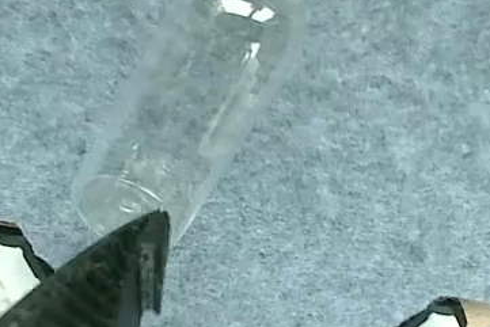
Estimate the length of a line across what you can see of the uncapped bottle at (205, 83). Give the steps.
True span ≈ 4.5 cm
Endpoints: (147, 50), (257, 114)
Span in the image = √((257 - 147)² + (114 - 50)²) = 127 px
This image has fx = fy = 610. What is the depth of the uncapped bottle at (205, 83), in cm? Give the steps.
Depth = focal length × true span / span in the image = 610 × 4.5 / 127 = 21.6 cm
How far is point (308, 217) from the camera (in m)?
0.232
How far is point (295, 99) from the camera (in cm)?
21.6
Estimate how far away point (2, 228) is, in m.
0.240
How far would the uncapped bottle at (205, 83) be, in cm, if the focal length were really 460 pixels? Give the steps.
Depth = focal length × true span / span in the image = 460 × 4.5 / 127 = 16.3 cm
